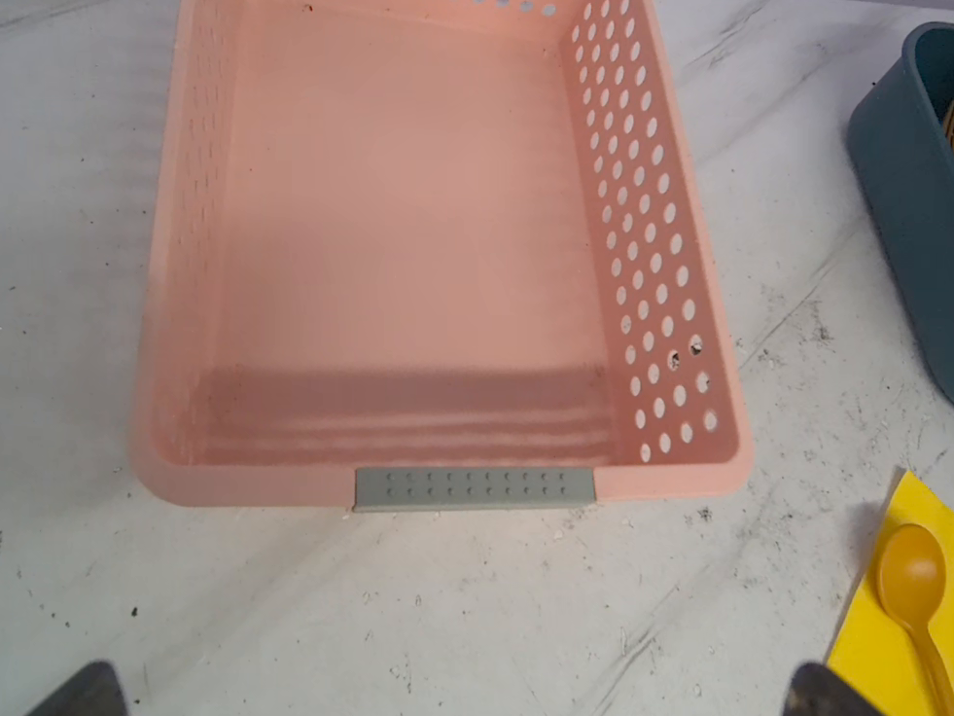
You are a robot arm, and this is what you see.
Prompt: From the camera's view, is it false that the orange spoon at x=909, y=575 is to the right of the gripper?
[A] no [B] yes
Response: A

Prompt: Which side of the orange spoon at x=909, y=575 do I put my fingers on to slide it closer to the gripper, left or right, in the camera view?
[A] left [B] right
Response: B

